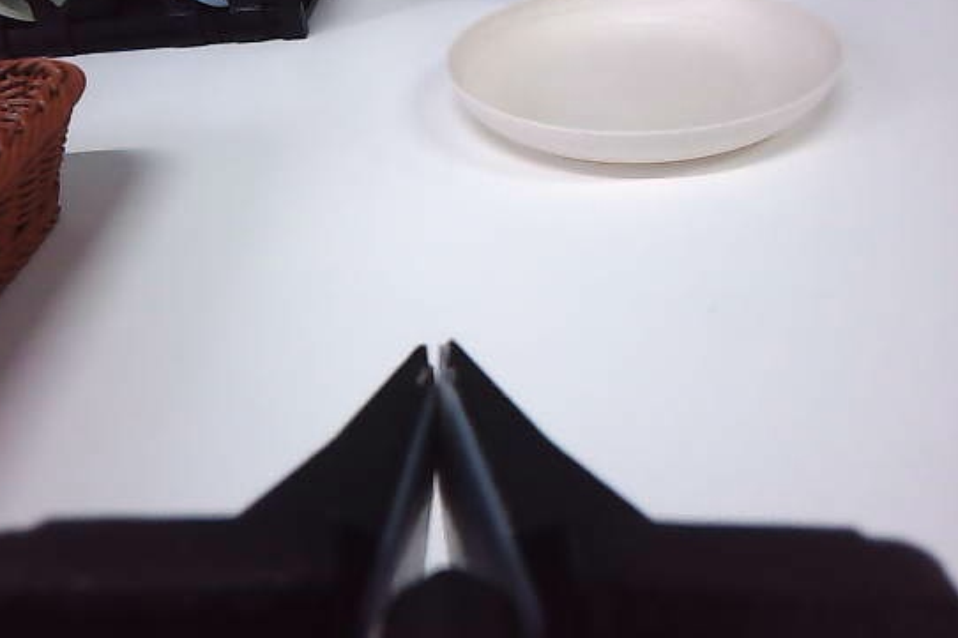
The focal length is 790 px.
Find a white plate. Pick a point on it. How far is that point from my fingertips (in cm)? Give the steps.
Where the fingertips would meet: at (444, 402), depth ≈ 12.3 cm
White plate: at (630, 73), depth ≈ 45.1 cm
Forward = object depth − fingertip depth = 45.1 − 12.3 = 32.8 cm
Right of the fingertips ≈ 10.8 cm
Down from the fingertips ≈ -10.8 cm
Distance = √(forward² + right² + down²) = √(32.8² + 10.8² + (-10.8)²) = 36.2 cm
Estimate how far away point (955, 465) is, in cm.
22.7
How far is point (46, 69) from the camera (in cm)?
37.1
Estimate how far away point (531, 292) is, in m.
0.31
